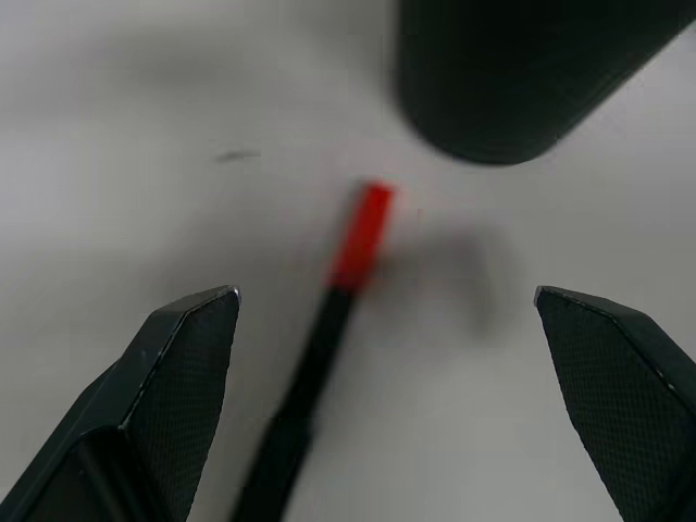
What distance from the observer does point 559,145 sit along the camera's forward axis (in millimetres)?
141

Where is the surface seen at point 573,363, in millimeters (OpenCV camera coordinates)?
(46, 21, 86)

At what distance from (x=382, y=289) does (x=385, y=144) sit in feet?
0.162

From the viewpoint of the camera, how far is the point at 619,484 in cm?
7.1

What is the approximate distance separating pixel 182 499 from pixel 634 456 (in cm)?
7.3

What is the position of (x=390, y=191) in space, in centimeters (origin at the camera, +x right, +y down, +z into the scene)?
(1.3, -2.2, 13.1)

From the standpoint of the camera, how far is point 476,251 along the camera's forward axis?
13.0cm

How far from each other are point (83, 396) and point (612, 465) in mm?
86

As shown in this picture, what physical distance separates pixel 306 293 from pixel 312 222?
0.88 inches

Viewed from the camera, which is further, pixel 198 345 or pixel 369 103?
pixel 369 103

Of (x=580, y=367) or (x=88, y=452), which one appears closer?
(x=88, y=452)

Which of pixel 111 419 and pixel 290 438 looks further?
pixel 290 438

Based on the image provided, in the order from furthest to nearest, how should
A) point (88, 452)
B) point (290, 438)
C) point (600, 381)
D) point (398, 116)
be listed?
point (398, 116) > point (290, 438) > point (600, 381) > point (88, 452)

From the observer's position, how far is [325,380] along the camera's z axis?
0.384ft

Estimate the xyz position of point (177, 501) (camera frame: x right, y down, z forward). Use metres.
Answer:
(-0.027, 0.038, 0.067)

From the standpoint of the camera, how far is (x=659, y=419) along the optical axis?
6.1 centimetres

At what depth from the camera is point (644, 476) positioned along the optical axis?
65mm

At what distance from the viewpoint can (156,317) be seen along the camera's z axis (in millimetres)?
74

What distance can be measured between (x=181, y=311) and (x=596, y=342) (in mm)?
75

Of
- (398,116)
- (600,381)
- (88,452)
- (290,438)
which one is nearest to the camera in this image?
(88,452)

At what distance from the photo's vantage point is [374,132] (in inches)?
5.62

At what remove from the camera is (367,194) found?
0.429ft

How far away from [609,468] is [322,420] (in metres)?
0.066
